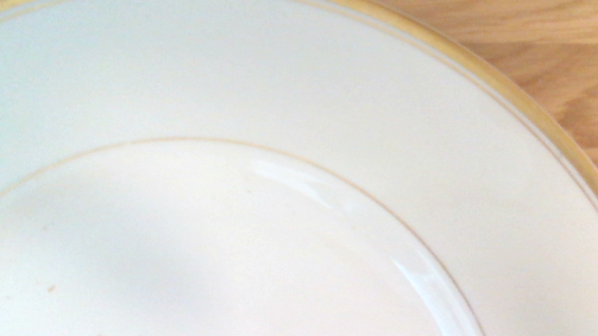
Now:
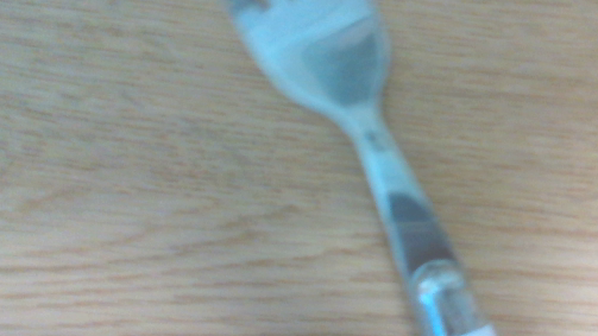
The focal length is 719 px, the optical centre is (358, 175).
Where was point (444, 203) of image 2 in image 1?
out of view
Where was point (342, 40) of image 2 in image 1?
out of view
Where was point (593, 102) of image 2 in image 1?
out of view
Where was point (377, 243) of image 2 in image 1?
out of view
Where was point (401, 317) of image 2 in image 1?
out of view
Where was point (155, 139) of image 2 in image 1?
out of view
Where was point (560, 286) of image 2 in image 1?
out of view
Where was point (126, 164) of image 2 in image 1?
out of view
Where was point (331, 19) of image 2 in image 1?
out of view
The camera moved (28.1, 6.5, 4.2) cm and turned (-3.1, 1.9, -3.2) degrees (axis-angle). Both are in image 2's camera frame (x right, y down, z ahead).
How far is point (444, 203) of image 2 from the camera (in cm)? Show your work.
In image 1: out of view, so can't triangulate
Depth by eye ≈ 14.9 cm
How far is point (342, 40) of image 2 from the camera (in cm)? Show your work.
In image 1: out of view, so can't triangulate
Depth by eye ≈ 14.7 cm
